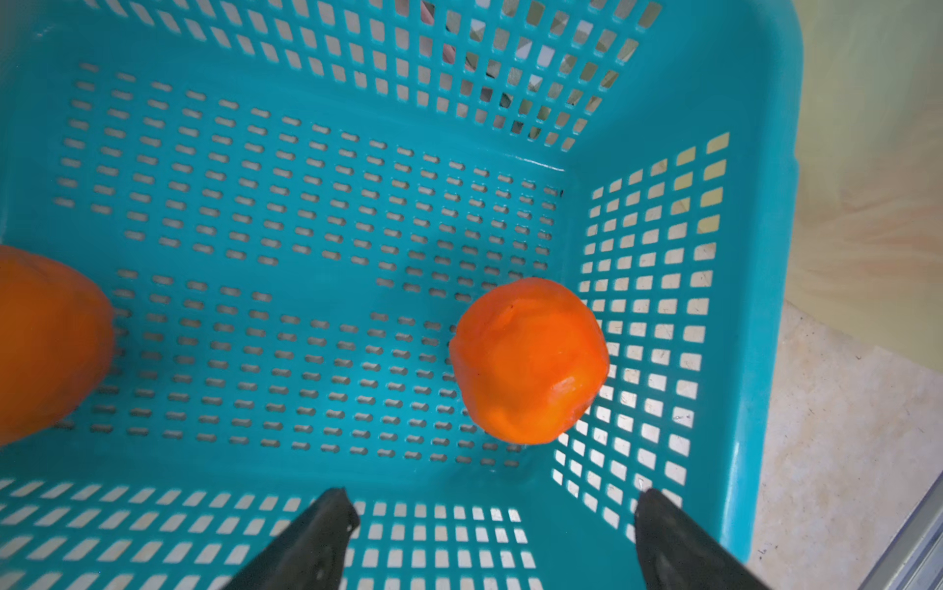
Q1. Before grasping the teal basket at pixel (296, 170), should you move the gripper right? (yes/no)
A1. no

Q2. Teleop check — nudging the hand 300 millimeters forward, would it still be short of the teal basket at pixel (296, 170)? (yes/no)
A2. no

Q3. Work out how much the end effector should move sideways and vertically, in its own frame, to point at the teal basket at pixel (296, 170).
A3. left 99 millimeters, up 72 millimeters

